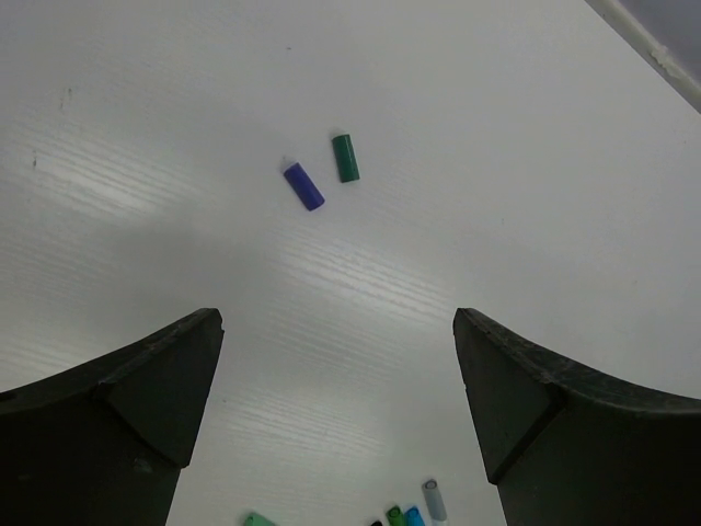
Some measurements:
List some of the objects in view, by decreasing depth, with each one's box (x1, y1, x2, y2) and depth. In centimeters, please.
1. gray marker: [423, 479, 448, 526], 34.0 cm
2. green marker cap: [332, 134, 360, 183], 28.1 cm
3. blue marker cap: [284, 163, 325, 210], 26.9 cm

